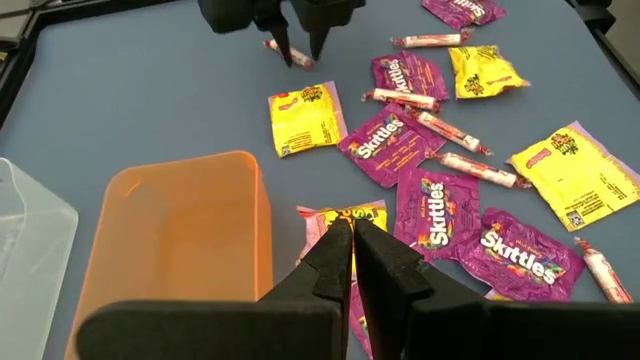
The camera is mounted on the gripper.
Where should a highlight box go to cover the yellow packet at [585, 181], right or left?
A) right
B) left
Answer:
A
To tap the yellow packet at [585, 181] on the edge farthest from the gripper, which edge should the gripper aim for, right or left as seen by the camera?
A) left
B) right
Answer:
B
